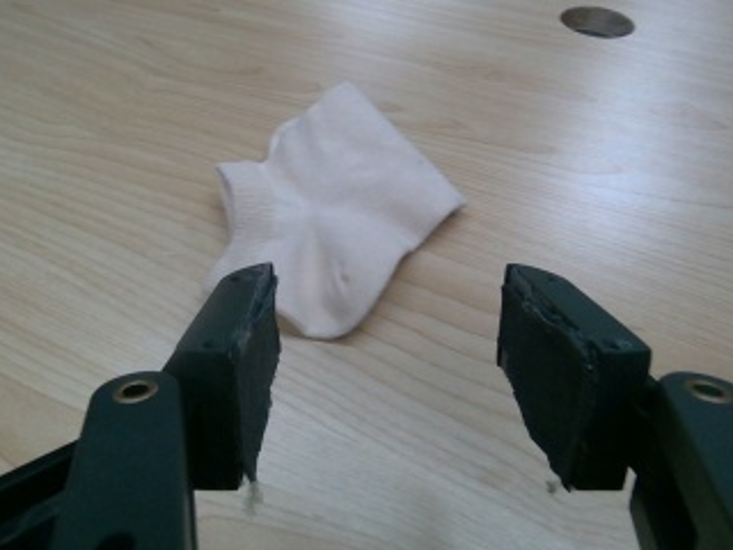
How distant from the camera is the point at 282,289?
18.3cm

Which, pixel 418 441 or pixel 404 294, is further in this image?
pixel 404 294

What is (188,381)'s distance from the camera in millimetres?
72

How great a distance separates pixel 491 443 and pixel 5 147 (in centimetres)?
27.1

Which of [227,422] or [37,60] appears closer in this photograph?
[227,422]

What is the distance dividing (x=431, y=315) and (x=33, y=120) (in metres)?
0.241

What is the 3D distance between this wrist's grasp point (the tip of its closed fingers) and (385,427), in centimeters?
6.2

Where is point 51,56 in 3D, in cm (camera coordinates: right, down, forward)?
(-20.2, -14.0, 30.9)

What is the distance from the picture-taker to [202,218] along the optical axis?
0.218m

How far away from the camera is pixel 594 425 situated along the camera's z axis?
0.075m

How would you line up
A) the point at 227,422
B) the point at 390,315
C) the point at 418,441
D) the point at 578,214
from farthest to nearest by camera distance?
the point at 578,214
the point at 390,315
the point at 418,441
the point at 227,422

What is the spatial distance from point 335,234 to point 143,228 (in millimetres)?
88

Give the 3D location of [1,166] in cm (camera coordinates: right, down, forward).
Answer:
(-18.2, -5.4, 23.9)

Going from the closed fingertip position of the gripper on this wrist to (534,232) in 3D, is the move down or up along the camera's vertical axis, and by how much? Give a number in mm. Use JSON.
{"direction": "up", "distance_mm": 27}

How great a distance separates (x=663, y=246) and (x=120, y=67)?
1.025 ft

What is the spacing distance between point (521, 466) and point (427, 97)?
0.672 ft

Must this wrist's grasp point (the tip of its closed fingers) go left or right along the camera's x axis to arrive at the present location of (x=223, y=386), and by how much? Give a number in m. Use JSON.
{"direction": "left", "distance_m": 0.026}

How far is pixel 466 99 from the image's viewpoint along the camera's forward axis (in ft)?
0.922

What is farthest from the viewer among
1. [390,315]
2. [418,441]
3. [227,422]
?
[390,315]

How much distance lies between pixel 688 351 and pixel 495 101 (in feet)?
0.541

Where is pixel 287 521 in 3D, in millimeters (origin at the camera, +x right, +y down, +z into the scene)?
(-23, 71, 141)

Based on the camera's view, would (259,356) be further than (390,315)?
No

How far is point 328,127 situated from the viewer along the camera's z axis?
21.9 cm

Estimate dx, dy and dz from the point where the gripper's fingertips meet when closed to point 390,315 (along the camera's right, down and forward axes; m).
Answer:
(0.004, 0.007, 0.075)

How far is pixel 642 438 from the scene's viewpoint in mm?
74

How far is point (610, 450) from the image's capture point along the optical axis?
3.03 inches

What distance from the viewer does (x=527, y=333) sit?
9.1 centimetres
